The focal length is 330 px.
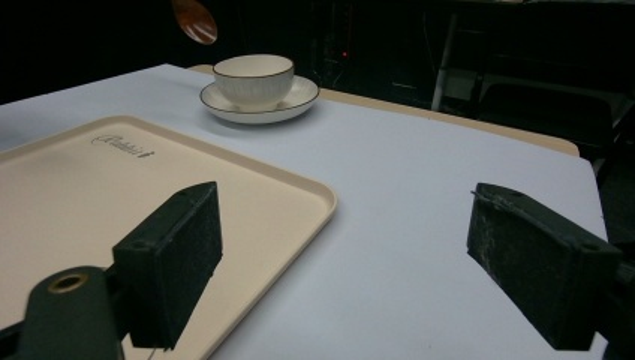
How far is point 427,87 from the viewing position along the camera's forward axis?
1.944m

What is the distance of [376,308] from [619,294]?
0.173 metres

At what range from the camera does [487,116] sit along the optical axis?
3.484 feet

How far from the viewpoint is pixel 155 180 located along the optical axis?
347 mm

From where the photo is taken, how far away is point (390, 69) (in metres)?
1.920

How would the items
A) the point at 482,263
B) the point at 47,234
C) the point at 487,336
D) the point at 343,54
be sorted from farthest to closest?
the point at 343,54
the point at 47,234
the point at 487,336
the point at 482,263

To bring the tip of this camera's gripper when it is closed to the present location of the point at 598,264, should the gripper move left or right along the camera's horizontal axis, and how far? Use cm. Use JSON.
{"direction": "right", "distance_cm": 4.6}

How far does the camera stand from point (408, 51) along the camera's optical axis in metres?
1.849

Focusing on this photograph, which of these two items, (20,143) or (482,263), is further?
(20,143)

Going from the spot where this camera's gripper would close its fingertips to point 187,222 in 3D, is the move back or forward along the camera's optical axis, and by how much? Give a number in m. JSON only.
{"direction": "back", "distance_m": 0.037}

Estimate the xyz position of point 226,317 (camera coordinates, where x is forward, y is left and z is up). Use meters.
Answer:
(0.214, 0.059, -0.091)

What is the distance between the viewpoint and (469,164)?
37.8 centimetres

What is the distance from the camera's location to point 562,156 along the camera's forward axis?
39.3 centimetres

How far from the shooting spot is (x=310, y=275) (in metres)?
0.247

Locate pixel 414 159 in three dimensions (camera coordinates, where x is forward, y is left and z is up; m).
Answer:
(0.386, -0.115, 0.024)

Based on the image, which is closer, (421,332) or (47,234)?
(421,332)

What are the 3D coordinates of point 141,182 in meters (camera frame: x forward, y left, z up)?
(0.345, 0.186, -0.003)

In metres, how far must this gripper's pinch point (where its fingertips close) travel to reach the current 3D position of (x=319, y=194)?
0.209

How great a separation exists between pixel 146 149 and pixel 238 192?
16.2cm

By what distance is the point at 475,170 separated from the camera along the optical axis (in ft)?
1.207

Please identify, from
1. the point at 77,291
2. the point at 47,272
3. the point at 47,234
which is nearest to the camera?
the point at 77,291

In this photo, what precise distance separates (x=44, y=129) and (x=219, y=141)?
0.261 m

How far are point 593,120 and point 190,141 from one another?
1.205 meters

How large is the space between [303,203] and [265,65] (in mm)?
285

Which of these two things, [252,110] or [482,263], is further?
[252,110]

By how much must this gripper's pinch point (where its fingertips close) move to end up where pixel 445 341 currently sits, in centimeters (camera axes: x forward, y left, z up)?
(9.1, -7.2, -9.5)

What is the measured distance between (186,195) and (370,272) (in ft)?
0.626
